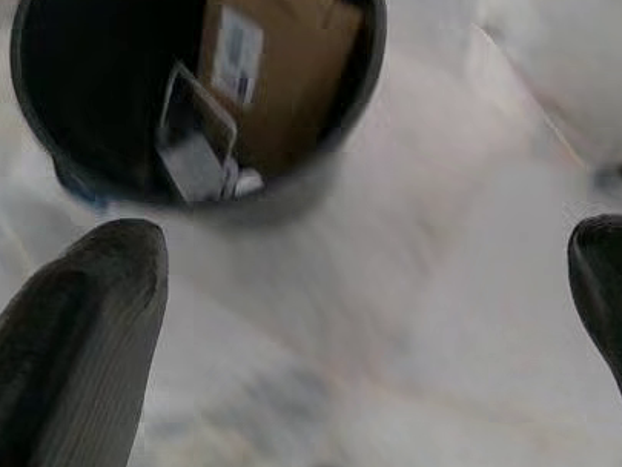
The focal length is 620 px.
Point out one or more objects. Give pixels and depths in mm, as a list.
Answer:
- bin (192, 31): 677 mm
- brown cardboard box (275, 9): 549 mm

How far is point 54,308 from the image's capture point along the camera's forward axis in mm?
66

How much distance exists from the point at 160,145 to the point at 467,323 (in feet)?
1.319

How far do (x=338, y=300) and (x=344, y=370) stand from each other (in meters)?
0.075

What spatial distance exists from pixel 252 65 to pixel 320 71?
2.94 inches

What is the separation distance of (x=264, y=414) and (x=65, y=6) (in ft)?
1.478

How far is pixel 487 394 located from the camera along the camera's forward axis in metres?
0.670

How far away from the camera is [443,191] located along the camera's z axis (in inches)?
28.01

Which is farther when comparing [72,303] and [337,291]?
[337,291]

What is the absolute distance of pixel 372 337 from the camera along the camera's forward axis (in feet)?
2.252

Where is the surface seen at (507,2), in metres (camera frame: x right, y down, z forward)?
(0.242, -0.285, 0.760)

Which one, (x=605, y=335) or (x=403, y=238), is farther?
(x=403, y=238)

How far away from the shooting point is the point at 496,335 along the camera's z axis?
680mm

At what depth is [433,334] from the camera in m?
0.684

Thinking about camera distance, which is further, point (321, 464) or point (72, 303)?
point (321, 464)

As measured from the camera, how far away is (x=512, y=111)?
28.82 inches

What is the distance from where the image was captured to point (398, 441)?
66.7 centimetres

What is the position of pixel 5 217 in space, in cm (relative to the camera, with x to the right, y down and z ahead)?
(-37.9, -2.0, 76.1)
